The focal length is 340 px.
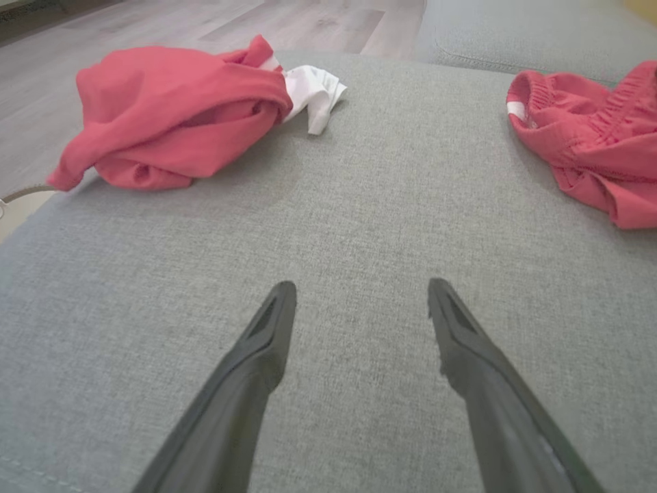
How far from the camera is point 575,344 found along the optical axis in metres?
0.138

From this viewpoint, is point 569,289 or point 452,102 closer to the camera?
point 569,289

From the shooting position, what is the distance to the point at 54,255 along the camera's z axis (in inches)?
7.63

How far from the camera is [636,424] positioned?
0.384 feet

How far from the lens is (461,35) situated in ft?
1.808

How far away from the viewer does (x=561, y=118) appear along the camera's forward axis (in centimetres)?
19.8

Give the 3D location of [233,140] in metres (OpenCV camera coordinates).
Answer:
(-0.053, -0.060, 0.196)

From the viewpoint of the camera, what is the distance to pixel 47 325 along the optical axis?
165 mm

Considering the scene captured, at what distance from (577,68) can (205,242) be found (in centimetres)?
60.8

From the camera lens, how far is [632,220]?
6.31 inches

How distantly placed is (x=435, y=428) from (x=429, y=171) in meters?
0.154

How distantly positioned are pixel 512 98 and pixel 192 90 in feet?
0.741

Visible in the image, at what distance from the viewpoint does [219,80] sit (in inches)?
7.27

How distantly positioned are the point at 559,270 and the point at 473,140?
0.395 ft

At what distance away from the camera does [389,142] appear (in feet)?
0.789

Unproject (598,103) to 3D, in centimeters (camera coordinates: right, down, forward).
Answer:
(19.5, -10.5, 22.4)

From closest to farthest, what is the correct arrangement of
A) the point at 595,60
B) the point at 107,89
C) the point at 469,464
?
the point at 469,464
the point at 107,89
the point at 595,60

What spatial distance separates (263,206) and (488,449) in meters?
0.169

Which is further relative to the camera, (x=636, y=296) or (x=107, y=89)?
(x=107, y=89)

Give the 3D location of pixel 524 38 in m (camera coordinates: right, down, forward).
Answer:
(0.319, -0.342, 0.522)

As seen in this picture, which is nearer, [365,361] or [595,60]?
[365,361]

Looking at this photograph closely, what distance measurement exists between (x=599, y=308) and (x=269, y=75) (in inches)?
8.45

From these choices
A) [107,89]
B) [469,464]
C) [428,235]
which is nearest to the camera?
[469,464]
